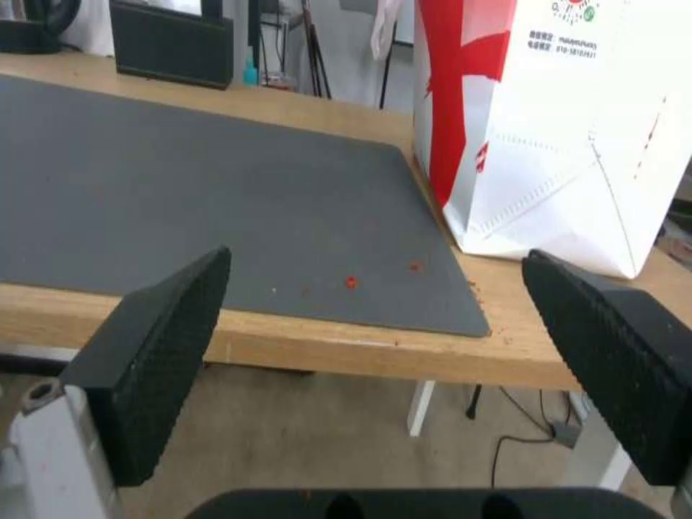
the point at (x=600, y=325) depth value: 86 millimeters.
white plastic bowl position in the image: No white plastic bowl in view.
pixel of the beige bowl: No beige bowl in this image.
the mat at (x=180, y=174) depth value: 378 millimeters.
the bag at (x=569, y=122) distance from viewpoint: 310 millimeters.
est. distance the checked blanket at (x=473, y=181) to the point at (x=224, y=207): Can't see any checked blanket.
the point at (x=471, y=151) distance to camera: 336 millimeters.
